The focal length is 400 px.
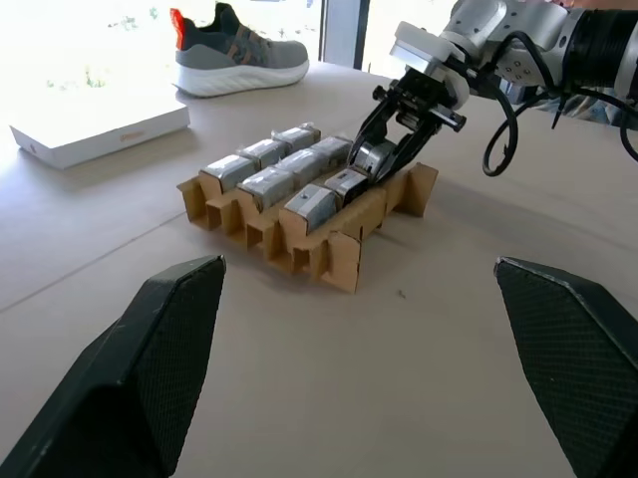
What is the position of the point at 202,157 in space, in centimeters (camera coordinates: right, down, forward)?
(-13.2, -9.6, 44.8)

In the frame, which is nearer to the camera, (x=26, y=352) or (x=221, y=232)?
(x=26, y=352)

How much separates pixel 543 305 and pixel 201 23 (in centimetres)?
64.6

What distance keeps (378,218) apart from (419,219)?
4.8 cm

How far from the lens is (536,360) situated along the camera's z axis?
0.083 meters

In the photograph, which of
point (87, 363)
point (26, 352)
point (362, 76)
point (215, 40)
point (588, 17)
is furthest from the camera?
point (362, 76)

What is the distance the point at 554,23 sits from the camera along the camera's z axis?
30.2 cm

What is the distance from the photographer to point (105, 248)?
30.7 centimetres

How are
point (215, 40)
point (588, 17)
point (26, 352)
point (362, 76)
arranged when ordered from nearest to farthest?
point (26, 352), point (588, 17), point (215, 40), point (362, 76)

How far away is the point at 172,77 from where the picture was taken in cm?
59.8

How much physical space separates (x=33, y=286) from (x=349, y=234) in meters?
0.227

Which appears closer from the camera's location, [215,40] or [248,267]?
[248,267]

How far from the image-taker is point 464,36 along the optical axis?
0.321m

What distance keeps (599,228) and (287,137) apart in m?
0.311

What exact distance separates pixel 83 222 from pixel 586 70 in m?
0.425

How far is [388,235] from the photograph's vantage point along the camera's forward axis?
0.347 meters

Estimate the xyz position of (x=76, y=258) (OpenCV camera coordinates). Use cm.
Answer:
(-18.5, 1.3, 29.7)

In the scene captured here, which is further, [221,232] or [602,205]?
[602,205]

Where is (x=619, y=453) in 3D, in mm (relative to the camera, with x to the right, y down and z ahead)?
(48, 34, 62)

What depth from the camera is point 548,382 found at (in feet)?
0.260

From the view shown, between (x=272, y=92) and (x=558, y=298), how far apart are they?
64.7 cm

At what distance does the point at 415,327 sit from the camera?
261 mm

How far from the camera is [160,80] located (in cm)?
62.1
